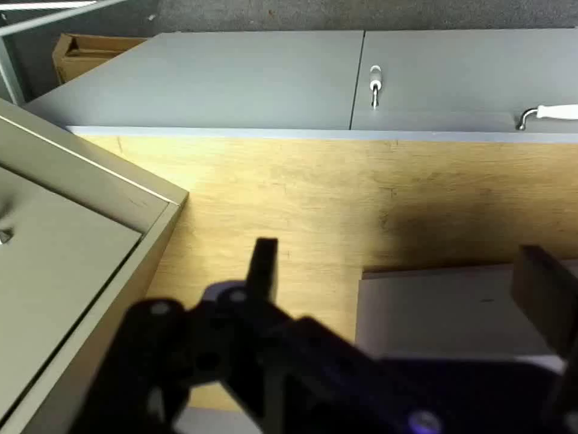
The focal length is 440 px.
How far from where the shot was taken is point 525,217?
64.7 centimetres

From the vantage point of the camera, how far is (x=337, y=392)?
80 mm

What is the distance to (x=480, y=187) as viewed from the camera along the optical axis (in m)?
0.636

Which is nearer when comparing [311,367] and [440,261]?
[311,367]

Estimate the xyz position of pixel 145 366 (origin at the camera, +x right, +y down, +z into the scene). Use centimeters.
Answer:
(-3.1, 3.2, 9.6)

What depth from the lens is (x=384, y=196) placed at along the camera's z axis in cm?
67.2

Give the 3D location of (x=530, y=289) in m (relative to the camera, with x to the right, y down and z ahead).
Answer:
(0.081, 0.024, 0.145)

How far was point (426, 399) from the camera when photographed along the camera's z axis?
81mm

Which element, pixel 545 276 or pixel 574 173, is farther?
pixel 574 173

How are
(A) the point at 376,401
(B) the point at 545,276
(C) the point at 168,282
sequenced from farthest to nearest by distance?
(C) the point at 168,282 → (B) the point at 545,276 → (A) the point at 376,401

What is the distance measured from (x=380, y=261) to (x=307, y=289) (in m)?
0.146

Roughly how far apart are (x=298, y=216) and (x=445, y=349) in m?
0.302

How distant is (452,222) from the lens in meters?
0.674

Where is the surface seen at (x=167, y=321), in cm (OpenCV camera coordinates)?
(-3.0, 2.6, 11.1)

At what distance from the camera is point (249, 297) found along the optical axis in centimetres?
12.4

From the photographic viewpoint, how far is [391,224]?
2.284ft

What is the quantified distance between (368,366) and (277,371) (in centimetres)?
1.8

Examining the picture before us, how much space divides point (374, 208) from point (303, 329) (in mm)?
603

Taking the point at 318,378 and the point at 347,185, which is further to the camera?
the point at 347,185

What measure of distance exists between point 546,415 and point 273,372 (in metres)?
0.050

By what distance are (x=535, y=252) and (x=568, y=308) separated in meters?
0.026

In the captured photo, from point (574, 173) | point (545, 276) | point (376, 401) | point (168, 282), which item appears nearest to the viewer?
point (376, 401)

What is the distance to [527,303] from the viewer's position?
0.483 ft
